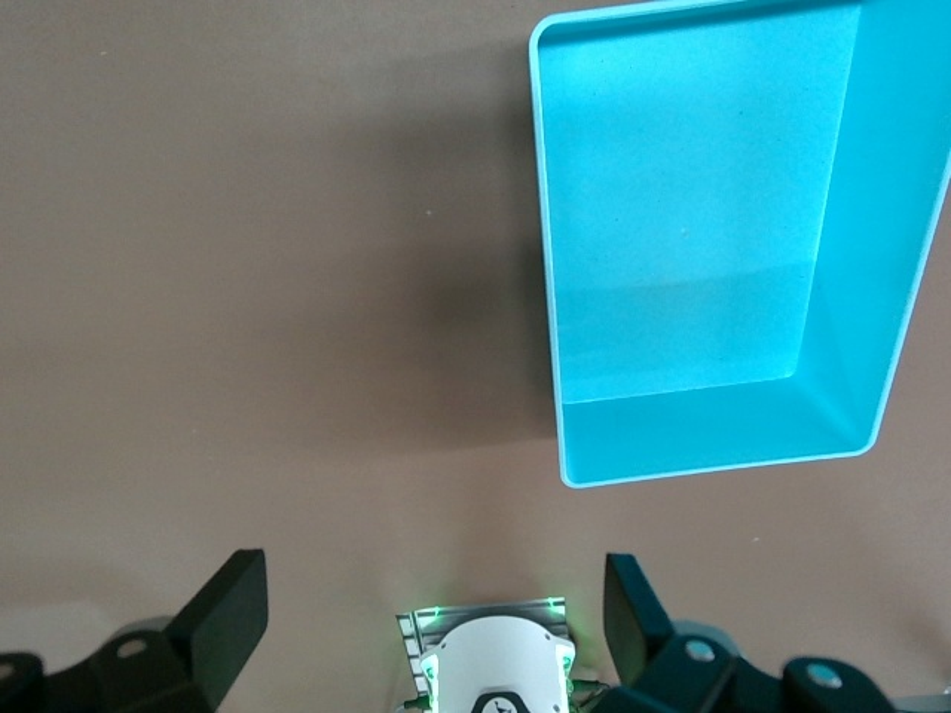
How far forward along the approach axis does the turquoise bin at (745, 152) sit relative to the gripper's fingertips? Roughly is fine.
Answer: 0.28 m
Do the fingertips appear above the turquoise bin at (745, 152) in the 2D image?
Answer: nope
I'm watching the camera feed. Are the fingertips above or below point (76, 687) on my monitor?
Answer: above
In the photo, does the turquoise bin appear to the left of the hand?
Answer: nope
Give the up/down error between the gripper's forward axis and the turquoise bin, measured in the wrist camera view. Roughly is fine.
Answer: up: 0.18 m
